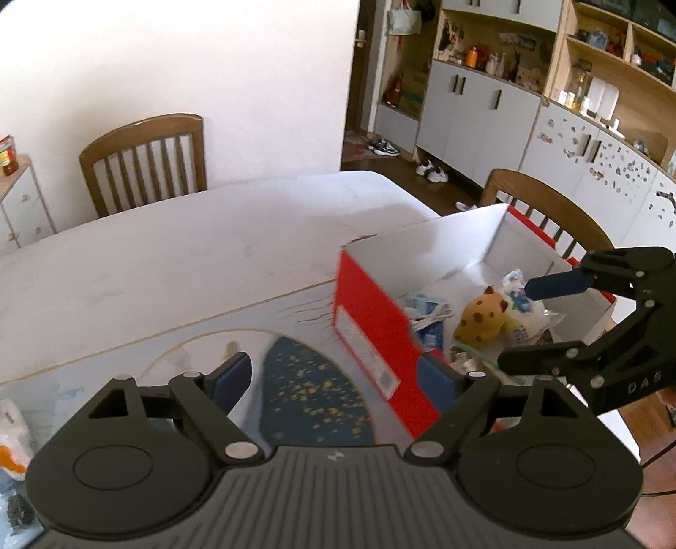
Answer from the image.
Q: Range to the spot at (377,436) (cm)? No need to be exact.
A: 26 cm
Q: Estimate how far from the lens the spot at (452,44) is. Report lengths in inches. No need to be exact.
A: 74 in
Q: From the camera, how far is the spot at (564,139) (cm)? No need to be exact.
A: 133 cm
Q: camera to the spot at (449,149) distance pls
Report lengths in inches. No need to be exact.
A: 86 in
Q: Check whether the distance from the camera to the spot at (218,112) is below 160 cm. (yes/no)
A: yes
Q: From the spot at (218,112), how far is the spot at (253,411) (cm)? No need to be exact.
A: 107 cm
